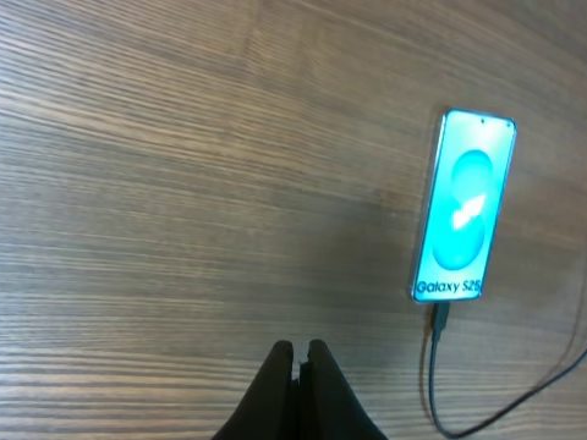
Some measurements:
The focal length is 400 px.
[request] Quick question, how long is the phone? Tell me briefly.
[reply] Approximately 14.4 cm.
